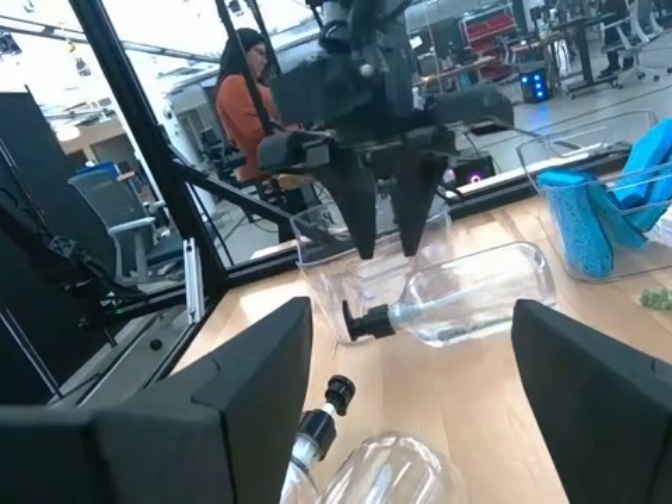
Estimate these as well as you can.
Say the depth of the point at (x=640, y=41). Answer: 423.8 cm.
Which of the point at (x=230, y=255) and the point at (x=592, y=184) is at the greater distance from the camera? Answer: The point at (x=230, y=255).
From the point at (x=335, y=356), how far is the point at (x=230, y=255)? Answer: 47.6 cm.
